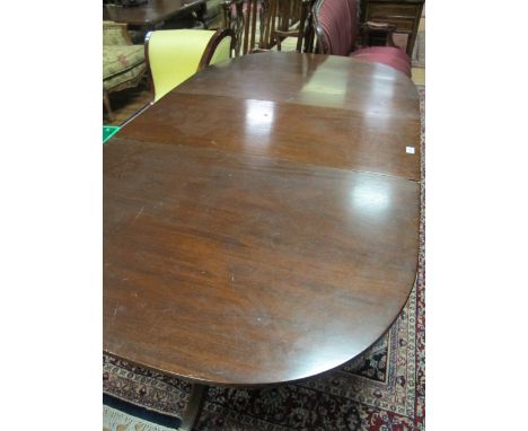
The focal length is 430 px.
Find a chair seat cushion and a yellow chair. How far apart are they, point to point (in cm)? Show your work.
Chair seat cushion: at (385, 56), depth ≈ 330.9 cm
Yellow chair: at (183, 55), depth ≈ 249.9 cm
Difference in the image plane ≈ 141.9 cm
Depth difference = 330.9 - 249.9 = 81.0 cm
Distance = sqrt(difference in the image plane^2 + depth difference^2) = sqrt(141.9^2 + 81.0^2) = 163.4 cm
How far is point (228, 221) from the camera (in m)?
1.410
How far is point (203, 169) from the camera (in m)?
1.581
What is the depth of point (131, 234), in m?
1.383
